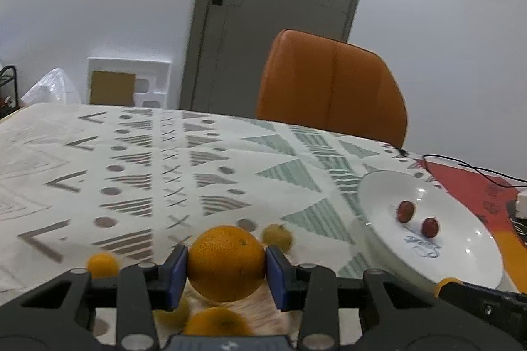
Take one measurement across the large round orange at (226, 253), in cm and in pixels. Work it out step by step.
Actual size ≈ 3.4 cm
Opposite edges: (226, 225), (226, 301)
Size in the image = 301 − 225 = 76 px
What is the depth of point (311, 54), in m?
0.70
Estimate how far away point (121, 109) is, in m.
0.44
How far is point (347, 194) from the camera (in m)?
0.35
